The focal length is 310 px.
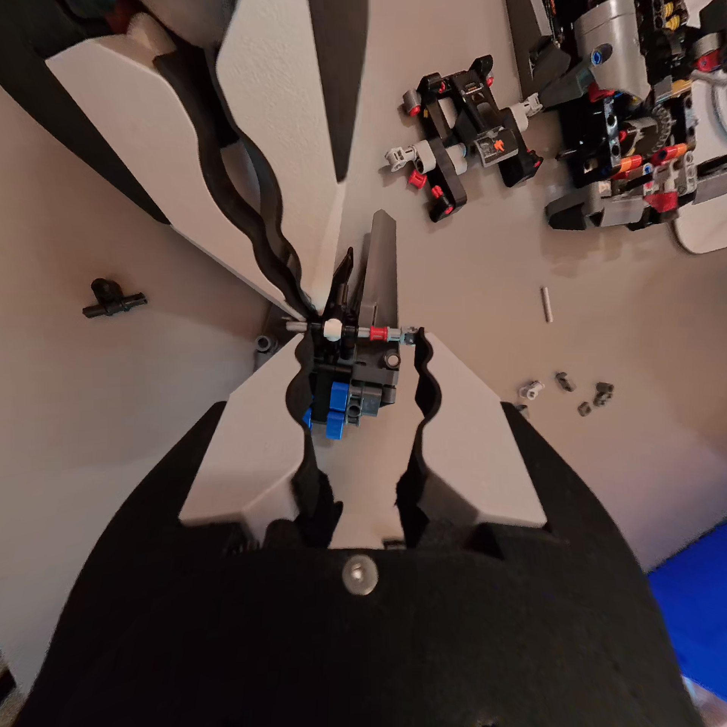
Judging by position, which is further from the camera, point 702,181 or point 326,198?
point 702,181

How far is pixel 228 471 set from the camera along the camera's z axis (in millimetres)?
70

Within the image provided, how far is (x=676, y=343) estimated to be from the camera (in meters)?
0.25

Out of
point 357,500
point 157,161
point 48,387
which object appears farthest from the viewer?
point 357,500

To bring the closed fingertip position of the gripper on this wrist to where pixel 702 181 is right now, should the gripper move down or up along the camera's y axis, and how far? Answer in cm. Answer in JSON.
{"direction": "up", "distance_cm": 9.9}

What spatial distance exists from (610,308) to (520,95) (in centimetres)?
15.4

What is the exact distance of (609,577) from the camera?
0.174 feet

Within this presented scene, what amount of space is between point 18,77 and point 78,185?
73mm

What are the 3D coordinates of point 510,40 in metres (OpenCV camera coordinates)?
(0.087, -0.192, 0.181)

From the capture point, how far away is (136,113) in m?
0.08

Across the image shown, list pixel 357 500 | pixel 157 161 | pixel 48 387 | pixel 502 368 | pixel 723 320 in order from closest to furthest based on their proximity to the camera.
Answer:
pixel 157 161, pixel 48 387, pixel 357 500, pixel 502 368, pixel 723 320

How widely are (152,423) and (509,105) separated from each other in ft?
0.88

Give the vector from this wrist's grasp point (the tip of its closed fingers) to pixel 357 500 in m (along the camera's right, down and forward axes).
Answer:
(-0.004, 0.097, 0.030)

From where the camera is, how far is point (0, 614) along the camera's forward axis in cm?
13.8

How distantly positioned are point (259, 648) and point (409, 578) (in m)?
0.02

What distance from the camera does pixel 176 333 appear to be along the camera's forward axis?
0.15 metres

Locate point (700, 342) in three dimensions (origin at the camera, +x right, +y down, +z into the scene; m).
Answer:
(0.280, -0.017, 0.254)

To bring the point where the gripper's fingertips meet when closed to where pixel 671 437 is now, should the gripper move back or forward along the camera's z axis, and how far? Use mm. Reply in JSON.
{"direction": "forward", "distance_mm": 102}

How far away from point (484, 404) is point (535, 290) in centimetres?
15.1

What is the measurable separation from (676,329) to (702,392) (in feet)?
0.22

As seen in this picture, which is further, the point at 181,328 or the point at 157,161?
the point at 181,328

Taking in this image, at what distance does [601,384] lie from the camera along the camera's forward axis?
0.730ft

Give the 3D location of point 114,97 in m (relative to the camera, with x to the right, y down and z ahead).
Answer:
(-0.062, -0.066, 0.076)

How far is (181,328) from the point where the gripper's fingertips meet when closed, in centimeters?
8.9

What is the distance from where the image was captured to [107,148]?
8.4 centimetres

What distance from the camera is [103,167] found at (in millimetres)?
87
